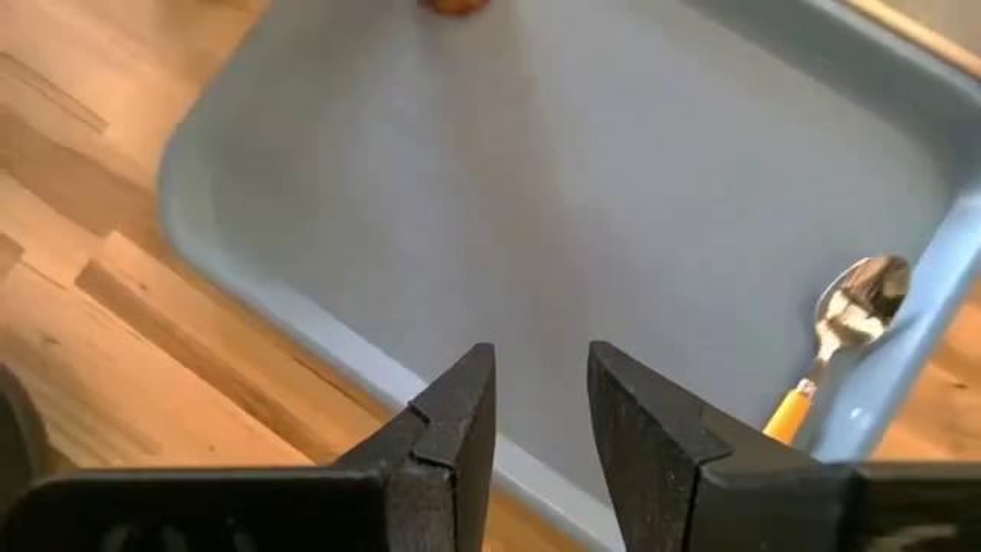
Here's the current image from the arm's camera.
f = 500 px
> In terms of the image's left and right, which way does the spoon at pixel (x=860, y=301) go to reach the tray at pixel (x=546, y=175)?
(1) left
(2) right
1
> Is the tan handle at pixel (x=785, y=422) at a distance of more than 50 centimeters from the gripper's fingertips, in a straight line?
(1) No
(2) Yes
1
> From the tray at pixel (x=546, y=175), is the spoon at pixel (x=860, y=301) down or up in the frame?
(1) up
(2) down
2
